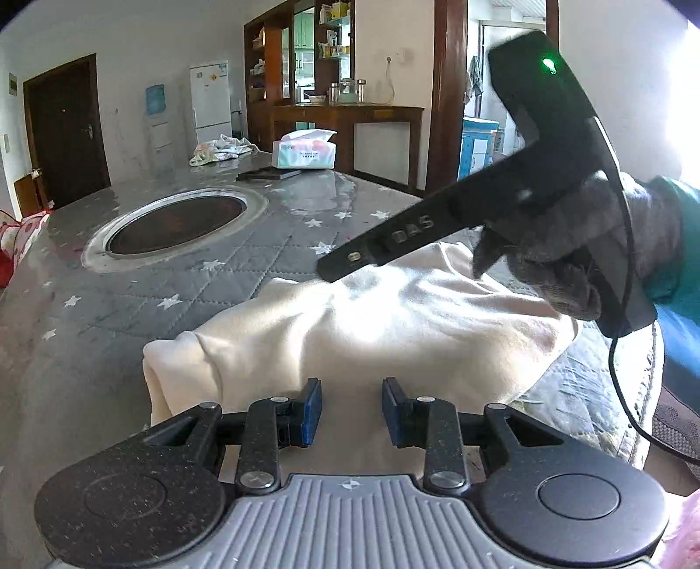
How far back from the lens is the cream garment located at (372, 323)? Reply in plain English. It's about 20.9 cm away.
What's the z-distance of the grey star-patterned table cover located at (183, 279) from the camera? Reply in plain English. Somewhere near 29.8 cm.
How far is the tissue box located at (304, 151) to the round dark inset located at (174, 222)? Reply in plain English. It's about 29.9 cm.
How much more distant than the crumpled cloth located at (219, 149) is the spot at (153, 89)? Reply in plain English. by 192.2 cm
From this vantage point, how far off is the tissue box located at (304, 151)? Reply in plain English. It's about 59.6 cm away.
